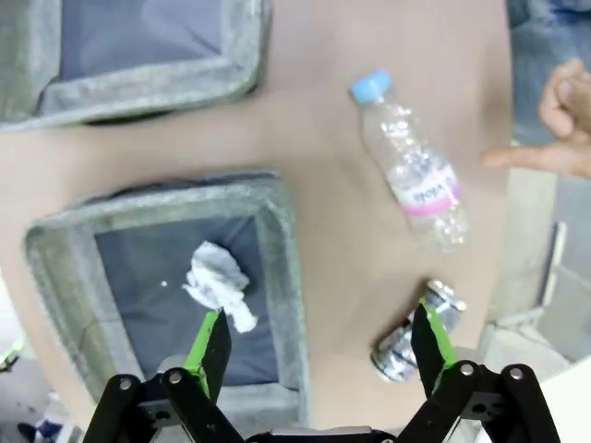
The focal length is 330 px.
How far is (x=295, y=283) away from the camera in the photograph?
23.1 cm

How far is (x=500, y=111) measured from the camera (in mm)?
290

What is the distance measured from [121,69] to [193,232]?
0.526 ft

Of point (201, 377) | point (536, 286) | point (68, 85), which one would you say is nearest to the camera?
point (201, 377)

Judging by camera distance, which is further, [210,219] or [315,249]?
[315,249]

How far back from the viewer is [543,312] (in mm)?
1491

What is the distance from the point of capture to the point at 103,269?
0.302m

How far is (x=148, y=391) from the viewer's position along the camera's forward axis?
0.092 meters

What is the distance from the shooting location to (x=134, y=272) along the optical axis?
30.6 centimetres

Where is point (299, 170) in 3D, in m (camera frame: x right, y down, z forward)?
(0.005, -0.051, 0.295)

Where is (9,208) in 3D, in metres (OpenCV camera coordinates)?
(-0.309, -0.022, 0.276)

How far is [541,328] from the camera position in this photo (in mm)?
1527

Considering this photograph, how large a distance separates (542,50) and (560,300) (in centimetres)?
178.9

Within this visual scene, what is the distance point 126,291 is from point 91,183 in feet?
0.370

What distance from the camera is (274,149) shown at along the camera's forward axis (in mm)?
286

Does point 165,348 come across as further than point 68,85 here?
Yes

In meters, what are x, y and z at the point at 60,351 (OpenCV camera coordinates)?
(-0.295, 0.156, 0.338)

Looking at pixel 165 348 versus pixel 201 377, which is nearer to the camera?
pixel 201 377

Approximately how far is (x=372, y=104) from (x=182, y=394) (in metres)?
0.239

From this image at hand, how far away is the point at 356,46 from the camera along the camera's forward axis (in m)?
0.263

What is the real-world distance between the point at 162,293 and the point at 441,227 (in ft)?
0.882

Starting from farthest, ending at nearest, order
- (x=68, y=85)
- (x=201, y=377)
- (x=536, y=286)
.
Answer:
(x=536, y=286) → (x=68, y=85) → (x=201, y=377)

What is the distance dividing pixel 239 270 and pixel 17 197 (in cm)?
25.7
